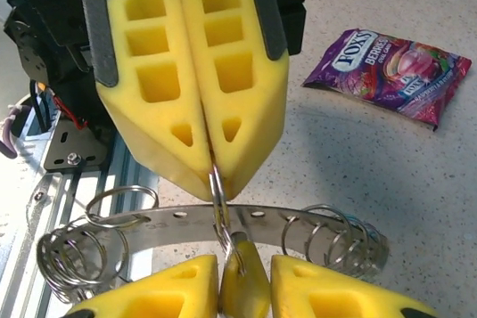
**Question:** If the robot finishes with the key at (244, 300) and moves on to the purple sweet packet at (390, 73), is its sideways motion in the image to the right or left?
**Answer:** Right.

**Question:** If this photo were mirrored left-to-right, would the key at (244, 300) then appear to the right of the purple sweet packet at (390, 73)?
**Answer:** Yes.

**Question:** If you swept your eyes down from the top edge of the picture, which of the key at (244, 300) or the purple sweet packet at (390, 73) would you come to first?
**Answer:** The purple sweet packet.

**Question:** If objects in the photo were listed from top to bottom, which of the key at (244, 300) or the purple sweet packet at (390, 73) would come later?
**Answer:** The key.

